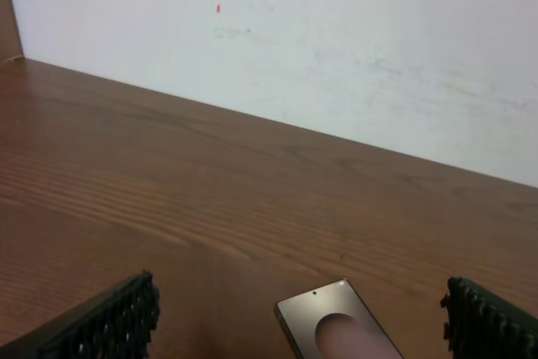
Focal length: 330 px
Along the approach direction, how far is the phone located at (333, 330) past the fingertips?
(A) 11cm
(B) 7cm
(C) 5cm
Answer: (A)
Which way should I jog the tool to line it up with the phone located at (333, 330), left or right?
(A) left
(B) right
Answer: (B)
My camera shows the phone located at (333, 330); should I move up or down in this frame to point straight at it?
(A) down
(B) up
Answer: (A)
